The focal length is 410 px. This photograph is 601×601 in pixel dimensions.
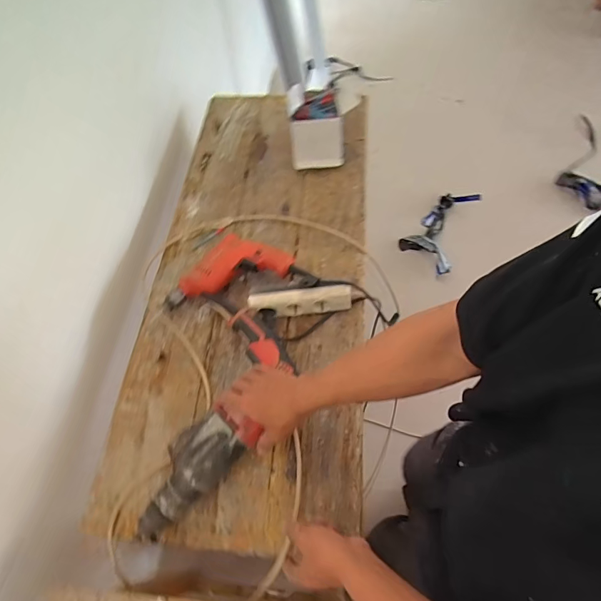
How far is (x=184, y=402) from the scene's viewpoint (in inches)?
28.80

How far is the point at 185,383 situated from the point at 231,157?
61.1 cm

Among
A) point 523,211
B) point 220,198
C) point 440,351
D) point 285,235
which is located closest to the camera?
point 440,351

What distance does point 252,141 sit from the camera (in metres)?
1.064

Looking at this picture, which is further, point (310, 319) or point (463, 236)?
point (463, 236)

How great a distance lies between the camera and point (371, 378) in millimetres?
492

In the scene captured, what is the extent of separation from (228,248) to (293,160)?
0.317m

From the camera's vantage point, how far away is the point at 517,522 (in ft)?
0.918

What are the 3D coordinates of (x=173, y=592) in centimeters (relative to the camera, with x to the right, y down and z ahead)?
(-31.8, 72.8, 103.3)

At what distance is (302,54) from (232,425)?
2284mm

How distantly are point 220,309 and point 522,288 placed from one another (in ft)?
1.872

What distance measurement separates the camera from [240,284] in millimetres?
852

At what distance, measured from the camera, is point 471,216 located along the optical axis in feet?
5.937

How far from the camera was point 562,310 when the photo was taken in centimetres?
28.3

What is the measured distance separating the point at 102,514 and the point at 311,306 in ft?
1.591

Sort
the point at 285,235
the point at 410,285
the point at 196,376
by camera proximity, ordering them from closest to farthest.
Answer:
the point at 196,376, the point at 285,235, the point at 410,285

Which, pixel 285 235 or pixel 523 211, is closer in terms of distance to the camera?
pixel 285 235

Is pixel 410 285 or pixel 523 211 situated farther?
pixel 523 211

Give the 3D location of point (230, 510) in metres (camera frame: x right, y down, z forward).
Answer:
(-0.110, 0.329, 0.647)

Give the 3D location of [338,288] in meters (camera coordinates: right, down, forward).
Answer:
(0.070, -0.023, 0.760)

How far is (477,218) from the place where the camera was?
1802mm

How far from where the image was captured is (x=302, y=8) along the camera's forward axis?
190.8 cm

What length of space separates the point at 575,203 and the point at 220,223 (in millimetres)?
1650
